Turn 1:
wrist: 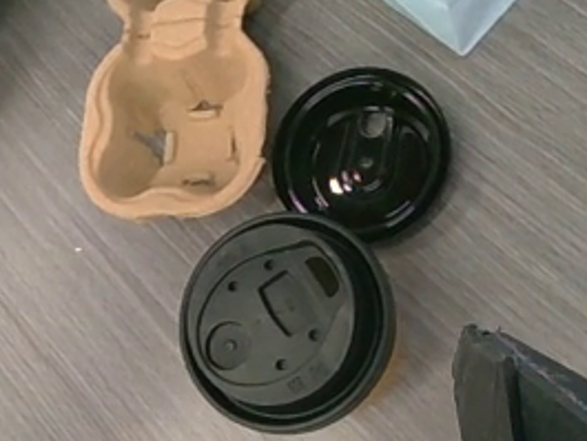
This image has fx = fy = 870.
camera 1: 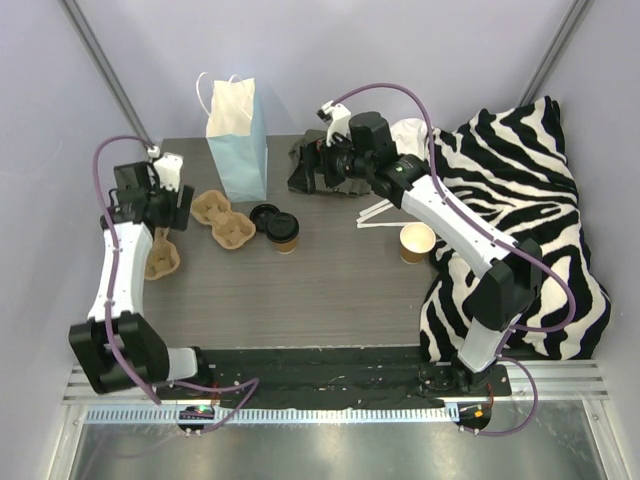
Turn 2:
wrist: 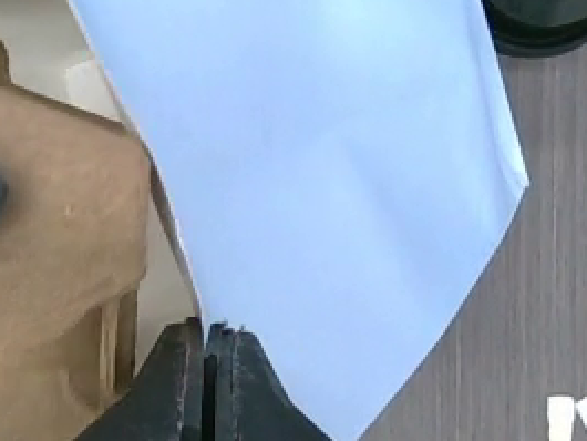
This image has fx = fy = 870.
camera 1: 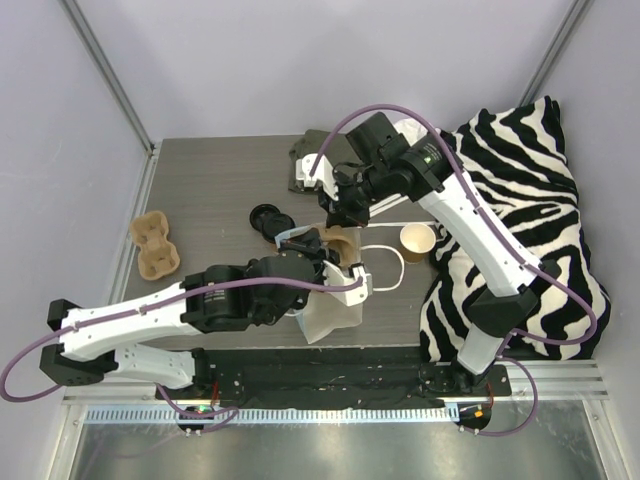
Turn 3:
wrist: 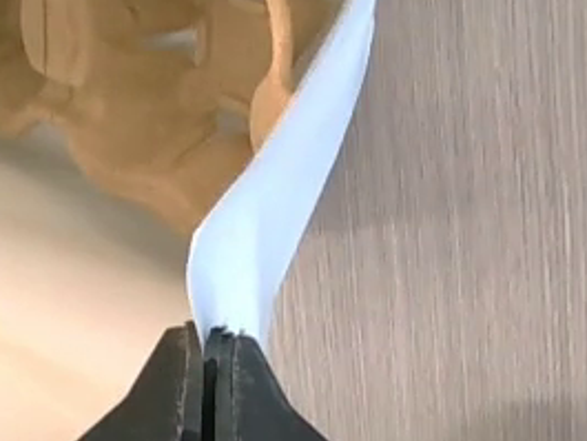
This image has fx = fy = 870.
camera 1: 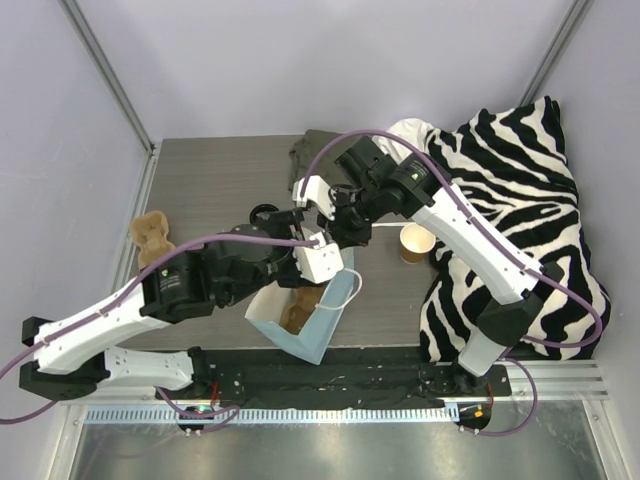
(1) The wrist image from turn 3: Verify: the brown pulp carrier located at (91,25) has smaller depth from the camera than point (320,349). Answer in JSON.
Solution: {"estimate": true}
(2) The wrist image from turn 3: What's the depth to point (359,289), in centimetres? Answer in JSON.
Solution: {"estimate_cm": 43}
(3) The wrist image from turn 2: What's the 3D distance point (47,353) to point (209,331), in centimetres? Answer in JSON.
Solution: {"estimate_cm": 3}
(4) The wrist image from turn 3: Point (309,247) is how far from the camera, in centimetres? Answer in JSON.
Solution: {"estimate_cm": 42}
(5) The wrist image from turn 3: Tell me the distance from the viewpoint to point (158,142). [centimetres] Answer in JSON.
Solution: {"estimate_cm": 30}
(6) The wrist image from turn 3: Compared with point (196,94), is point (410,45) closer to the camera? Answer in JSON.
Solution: {"estimate": false}
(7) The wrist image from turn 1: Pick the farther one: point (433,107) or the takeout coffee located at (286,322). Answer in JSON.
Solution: {"estimate": "point (433,107)"}
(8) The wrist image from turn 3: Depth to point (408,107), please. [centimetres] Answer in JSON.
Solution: {"estimate_cm": 41}
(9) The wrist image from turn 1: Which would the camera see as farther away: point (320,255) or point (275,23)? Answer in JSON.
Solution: {"estimate": "point (275,23)"}
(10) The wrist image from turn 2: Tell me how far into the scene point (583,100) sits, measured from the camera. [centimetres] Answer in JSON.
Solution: {"estimate_cm": 47}
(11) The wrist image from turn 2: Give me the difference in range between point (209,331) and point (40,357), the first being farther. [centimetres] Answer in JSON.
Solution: {"estimate_cm": 2}
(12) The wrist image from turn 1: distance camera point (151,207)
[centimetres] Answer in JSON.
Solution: {"estimate_cm": 43}
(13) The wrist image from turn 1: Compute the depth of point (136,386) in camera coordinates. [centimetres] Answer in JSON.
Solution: {"estimate_cm": 46}
